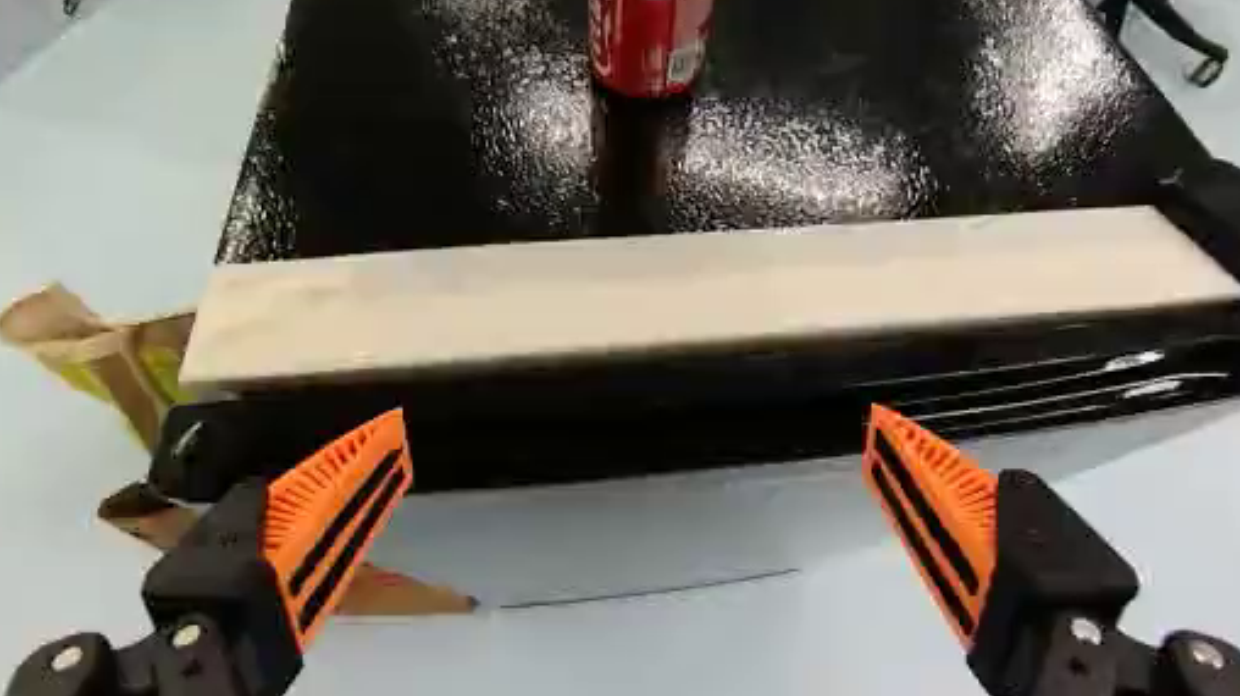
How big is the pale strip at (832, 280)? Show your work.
Physical size: about 42.0 cm
Edges: (195, 329), (1202, 252)
Size in pixels = sqrt((1202 - 195)^2 + (329 - 252)^2) = 1010 px
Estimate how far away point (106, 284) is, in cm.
111.8
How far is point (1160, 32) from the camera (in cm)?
171.7
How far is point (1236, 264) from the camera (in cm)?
25.0
